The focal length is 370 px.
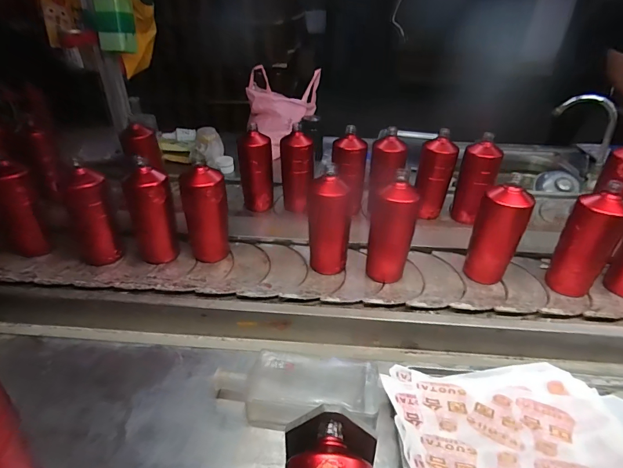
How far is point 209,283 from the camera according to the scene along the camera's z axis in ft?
2.385

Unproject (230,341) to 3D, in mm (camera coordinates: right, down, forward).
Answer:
(-144, 191, 665)

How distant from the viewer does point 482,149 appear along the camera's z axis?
33.97 inches

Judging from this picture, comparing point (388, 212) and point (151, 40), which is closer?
point (388, 212)

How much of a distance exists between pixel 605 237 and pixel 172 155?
4.015 feet

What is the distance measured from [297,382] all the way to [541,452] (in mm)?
325

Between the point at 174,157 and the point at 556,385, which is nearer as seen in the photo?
the point at 556,385

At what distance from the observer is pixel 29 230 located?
2.704 ft

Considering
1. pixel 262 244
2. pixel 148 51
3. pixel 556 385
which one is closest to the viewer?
pixel 556 385

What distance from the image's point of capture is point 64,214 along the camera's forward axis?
743 mm

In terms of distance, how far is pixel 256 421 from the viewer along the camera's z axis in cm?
49.4

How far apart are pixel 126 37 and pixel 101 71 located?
13.5 centimetres

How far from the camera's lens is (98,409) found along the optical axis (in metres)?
0.526

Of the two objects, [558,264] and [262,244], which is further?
[262,244]

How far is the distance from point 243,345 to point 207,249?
230mm

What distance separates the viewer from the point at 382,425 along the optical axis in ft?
1.659

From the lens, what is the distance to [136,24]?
110.1 cm

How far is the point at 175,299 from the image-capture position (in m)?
0.679

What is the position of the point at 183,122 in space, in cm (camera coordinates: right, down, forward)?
(-57.3, -50.0, 167.1)

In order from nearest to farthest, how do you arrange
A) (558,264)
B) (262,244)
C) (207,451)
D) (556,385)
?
(207,451)
(556,385)
(558,264)
(262,244)

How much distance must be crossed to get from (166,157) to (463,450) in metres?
1.208

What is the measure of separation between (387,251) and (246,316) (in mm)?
281

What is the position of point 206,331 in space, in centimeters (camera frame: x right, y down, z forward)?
(-19.1, 17.8, 67.9)
